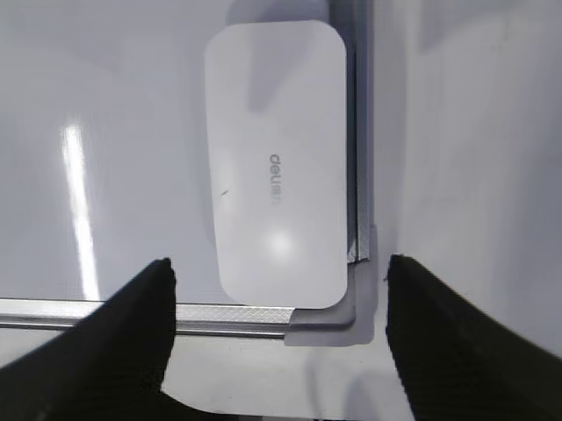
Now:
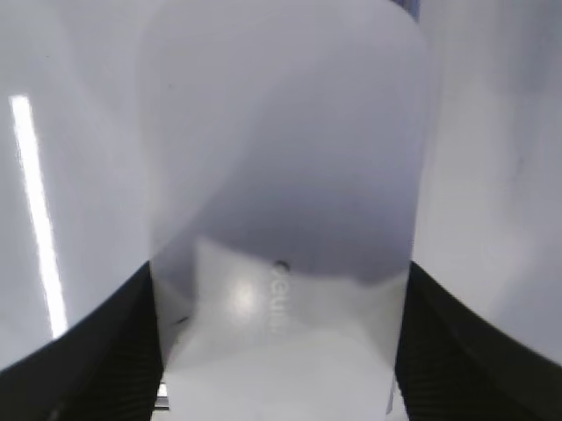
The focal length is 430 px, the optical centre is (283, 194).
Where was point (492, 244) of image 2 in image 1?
[481, 132]
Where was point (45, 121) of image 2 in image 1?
out of view
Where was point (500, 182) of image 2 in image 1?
[484, 52]
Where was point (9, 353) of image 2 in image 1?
out of view
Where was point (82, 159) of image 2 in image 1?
[26, 43]
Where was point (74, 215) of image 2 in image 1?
[19, 107]
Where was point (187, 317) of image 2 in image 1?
moved
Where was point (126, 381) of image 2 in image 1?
on the gripper
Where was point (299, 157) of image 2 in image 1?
out of view
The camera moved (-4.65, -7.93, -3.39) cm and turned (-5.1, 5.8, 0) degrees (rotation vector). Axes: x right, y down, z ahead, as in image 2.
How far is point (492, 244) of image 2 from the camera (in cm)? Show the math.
Match in image 1: (481, 132)
Lens distortion: small
With the camera's turn undone = (481, 132) rotated by (5.1, -5.8, 0) degrees = (433, 96)
Parallax in y = 96 − 244 = -148 px
Pixels from centre = 96 − 194 = -98 px
Depth = (focal length × move down − pixels from centre × move ahead) ÷ parallax = (430 × (-7.93) − (-98) × (-3.39)) ÷ (-148) = (-3409.9 − 332.22) ÷ (-148) = -3742.12 ÷ (-148) = 25.3 cm
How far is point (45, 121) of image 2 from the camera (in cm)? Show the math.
Match in image 1: out of view, so can't triangulate
Depth ≈ 23.3 cm
